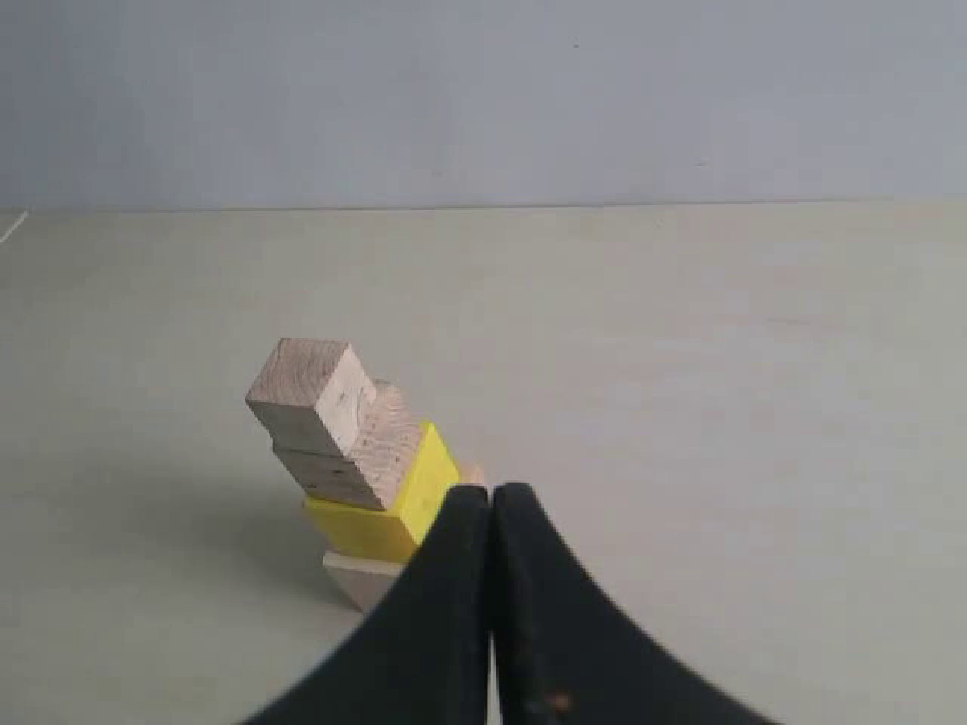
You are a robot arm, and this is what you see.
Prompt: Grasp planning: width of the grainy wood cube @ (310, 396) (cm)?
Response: Around 5.4 centimetres

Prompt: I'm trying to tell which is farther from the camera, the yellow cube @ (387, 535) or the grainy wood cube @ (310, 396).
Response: The yellow cube

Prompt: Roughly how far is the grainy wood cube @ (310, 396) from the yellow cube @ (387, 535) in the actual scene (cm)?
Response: Around 11.3 centimetres

